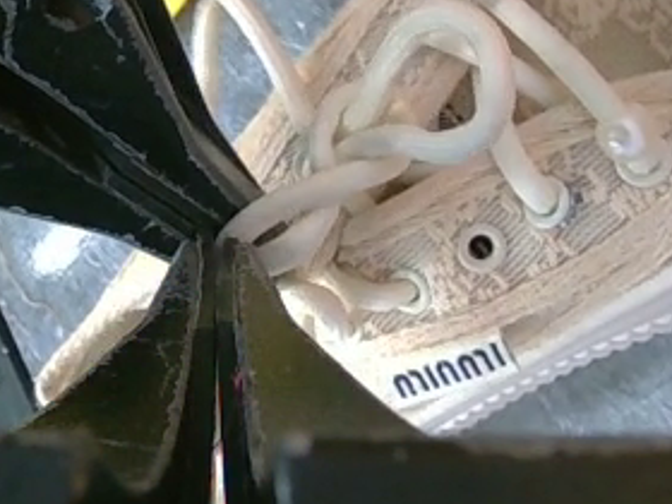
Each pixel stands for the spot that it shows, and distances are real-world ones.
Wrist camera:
As the crow flies, the spot at (476,308) to the spot at (570,375) is 3 inches.
From where the picture was taken, the spot at (476,308) is about 7 inches away.
The spot at (87,198) has a depth from the camera of 5 inches.
The scene depth at the spot at (570,375) is 9 inches.
Measured from the camera, the spot at (409,330) is 7 inches away.
Relative to the spot at (90,32), the spot at (174,267) is further back by 1 inch.
